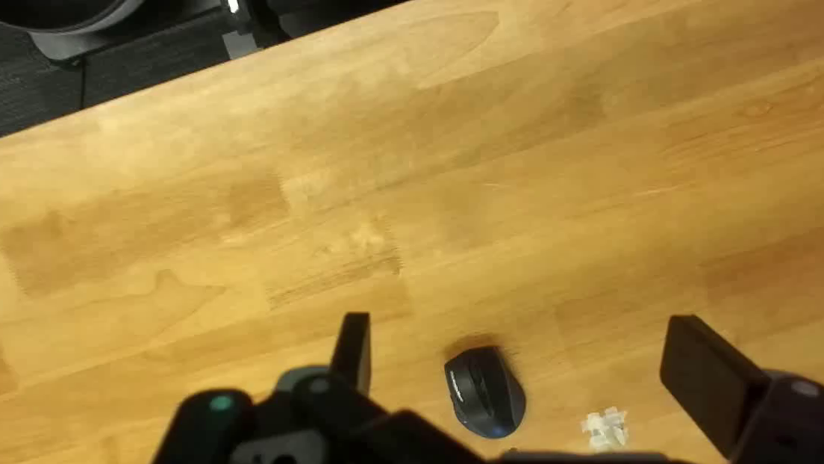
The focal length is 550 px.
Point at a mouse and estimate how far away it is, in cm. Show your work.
Position in the image: (487, 393)
Edges: (472, 348), (500, 437)
Apparent size = √((500 − 472)² + (437 − 348)²) = 93 px
True size ≈ 9.2 cm
Distance from the camera = focal length × true size / apparent size = 550 × 9.2 / 93 = 54.4 cm
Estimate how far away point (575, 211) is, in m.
0.512
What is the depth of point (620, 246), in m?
0.521
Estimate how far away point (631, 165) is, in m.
0.501
